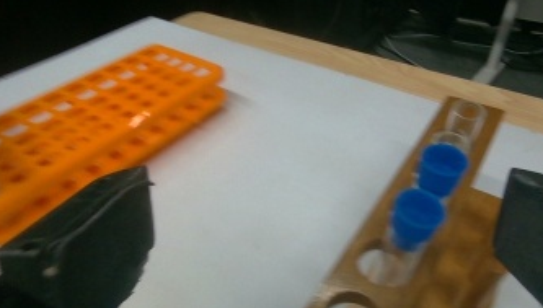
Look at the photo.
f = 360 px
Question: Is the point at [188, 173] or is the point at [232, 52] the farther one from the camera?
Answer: The point at [232, 52]

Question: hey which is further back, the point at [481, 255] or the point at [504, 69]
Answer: The point at [504, 69]

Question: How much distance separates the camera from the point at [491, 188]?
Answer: 10.7 inches

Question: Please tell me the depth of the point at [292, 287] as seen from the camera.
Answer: 9.0 inches

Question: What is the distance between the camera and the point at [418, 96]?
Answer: 14.8 inches

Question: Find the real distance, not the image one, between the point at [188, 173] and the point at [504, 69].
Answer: 67.7 inches

